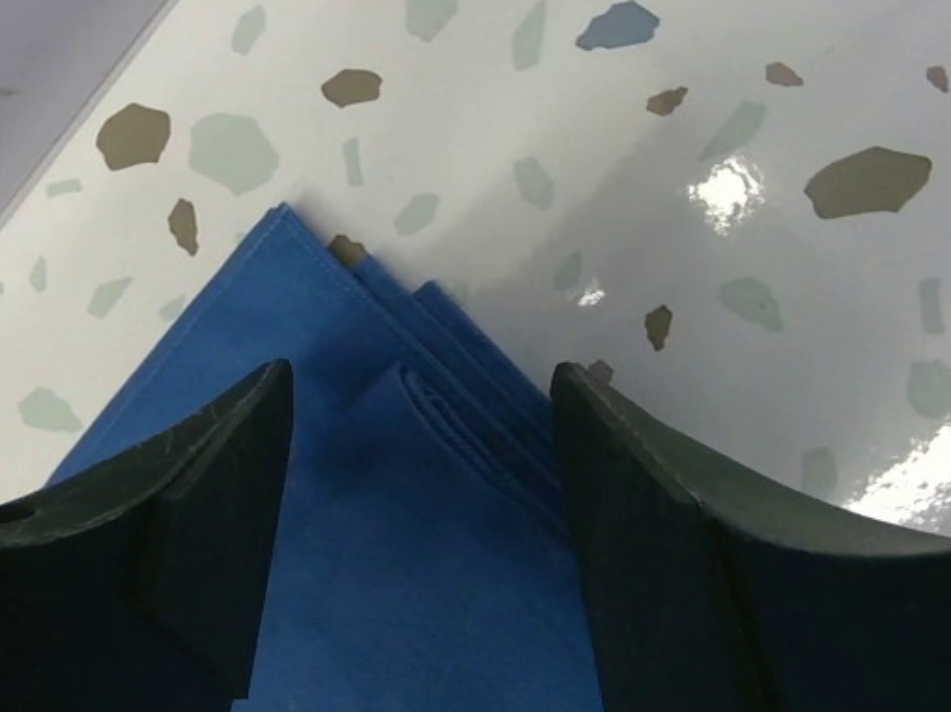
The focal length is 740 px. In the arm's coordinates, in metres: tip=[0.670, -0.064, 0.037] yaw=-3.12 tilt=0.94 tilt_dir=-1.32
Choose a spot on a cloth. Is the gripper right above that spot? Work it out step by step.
Cloth: at (423, 608)
Going straight down, the gripper lands at: (431, 379)
Gap right in the image ≈ -0.003 m
Gap up in the image ≈ -0.051 m
Image right, in the arm's axes = (cos(yaw), sin(yaw)) = (cos(-3.12), sin(-3.12)) = (-1.000, -0.022)
Image up, in the arm's axes = (-sin(yaw), cos(yaw)) = (0.022, -1.000)
Move = gap right × image right + gap up × image up = -0.003 × (-1.000, -0.022) + (-0.051) × (0.022, -1.000) = (0.002, 0.051) m
New position = tip + move = (0.670, -0.064) + (0.002, 0.051) = (0.672, -0.013) m
Length of the move = √(0.002² + 0.051²) = 0.051 m
Lined up (within 0.02 m)? 0.051 ≥ 0.02, so no
